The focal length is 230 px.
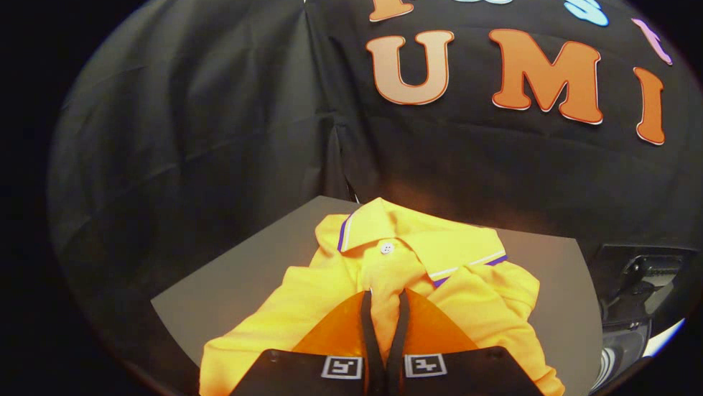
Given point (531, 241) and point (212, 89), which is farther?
point (212, 89)

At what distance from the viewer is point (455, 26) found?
47.0cm

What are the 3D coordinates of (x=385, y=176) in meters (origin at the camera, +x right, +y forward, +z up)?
(0.132, 0.903, 0.097)

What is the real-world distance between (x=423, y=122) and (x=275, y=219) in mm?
642

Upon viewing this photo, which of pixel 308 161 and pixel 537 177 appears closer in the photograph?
pixel 537 177

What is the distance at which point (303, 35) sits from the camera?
0.67 m

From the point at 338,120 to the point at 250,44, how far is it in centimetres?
51.4

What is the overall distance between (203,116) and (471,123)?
812 millimetres

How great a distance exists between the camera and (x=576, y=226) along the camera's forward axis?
48.3 cm

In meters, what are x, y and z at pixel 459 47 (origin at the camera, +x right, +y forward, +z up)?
(0.310, 0.504, 0.535)

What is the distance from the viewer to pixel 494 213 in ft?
2.23

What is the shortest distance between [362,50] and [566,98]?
73.2 cm

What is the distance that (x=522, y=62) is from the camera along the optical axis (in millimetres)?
410

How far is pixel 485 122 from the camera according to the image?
0.58m

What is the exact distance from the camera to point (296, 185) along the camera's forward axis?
0.85 meters

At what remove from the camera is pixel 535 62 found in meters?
0.38

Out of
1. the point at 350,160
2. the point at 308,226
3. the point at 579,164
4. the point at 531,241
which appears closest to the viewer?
the point at 531,241

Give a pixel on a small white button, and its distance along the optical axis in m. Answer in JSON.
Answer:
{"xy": [387, 249], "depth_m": 0.223}
